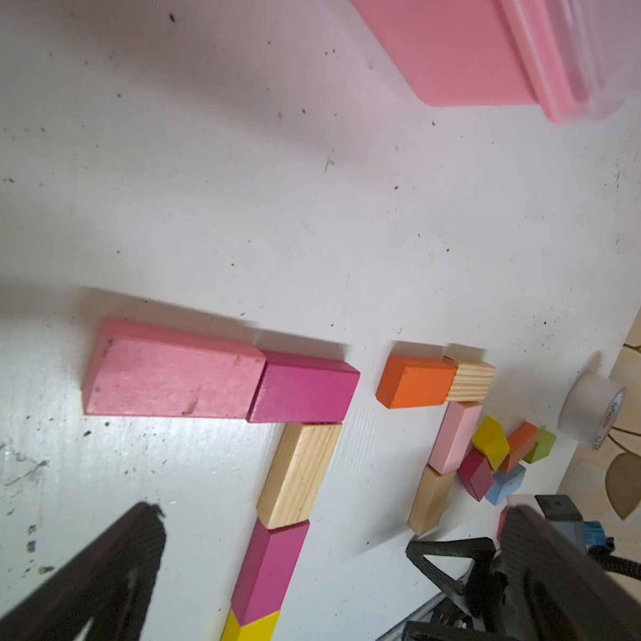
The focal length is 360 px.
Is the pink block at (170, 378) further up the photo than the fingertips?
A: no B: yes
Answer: B
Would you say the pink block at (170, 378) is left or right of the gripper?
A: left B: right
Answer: A
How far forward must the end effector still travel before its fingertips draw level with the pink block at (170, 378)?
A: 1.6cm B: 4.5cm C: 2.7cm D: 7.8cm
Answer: B
